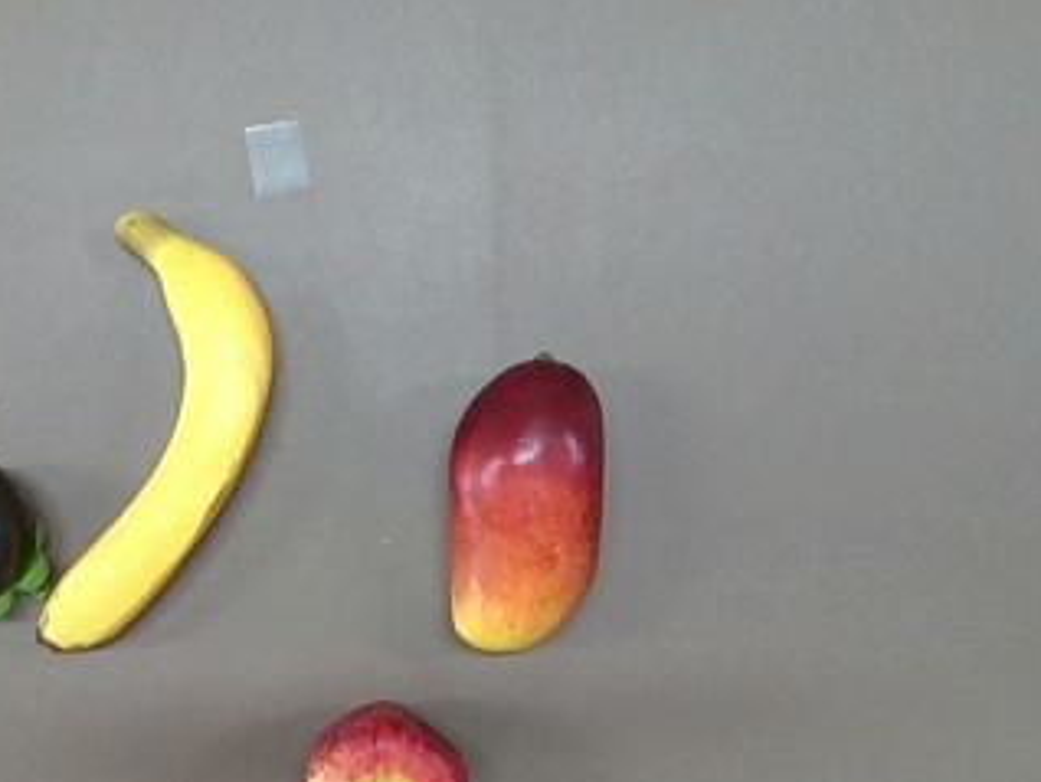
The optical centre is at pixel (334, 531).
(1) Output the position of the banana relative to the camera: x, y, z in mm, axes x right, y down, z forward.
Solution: (-48, -88, 526)
